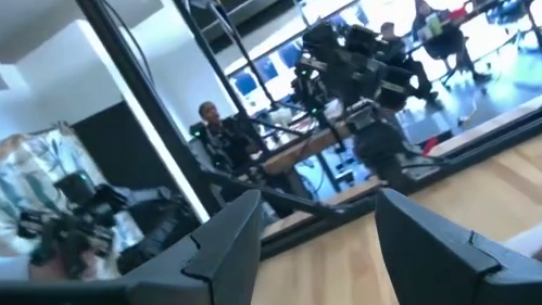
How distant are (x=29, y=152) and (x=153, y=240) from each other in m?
2.809

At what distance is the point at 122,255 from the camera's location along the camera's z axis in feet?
2.707

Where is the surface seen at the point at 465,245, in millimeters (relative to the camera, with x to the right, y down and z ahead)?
(39, 19, 68)

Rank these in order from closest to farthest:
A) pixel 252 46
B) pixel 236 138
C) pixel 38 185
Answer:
pixel 236 138 → pixel 38 185 → pixel 252 46

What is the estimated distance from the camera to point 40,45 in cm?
355.8

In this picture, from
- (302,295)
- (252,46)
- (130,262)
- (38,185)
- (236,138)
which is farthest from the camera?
(252,46)

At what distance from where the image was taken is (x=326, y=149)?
172.9 centimetres

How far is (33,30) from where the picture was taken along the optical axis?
3510mm

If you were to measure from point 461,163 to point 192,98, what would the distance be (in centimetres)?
333.4

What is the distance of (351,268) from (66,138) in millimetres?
3427

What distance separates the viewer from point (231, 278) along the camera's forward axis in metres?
0.070

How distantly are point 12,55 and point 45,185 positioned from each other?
1.527 m

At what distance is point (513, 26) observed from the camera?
12.515 ft

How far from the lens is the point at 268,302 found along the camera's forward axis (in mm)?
605

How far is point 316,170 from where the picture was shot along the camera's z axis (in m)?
2.096

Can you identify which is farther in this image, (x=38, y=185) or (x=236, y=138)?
(x=38, y=185)

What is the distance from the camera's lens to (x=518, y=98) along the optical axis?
2934 millimetres

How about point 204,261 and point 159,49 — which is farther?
point 159,49

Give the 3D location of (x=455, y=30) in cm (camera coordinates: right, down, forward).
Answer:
(210.8, -138.8, 387.9)

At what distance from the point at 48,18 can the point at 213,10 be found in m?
1.882

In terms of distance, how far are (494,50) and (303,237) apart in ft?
13.996

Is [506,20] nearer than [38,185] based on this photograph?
No

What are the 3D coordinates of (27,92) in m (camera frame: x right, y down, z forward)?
(-2.457, -0.607, 3.700)
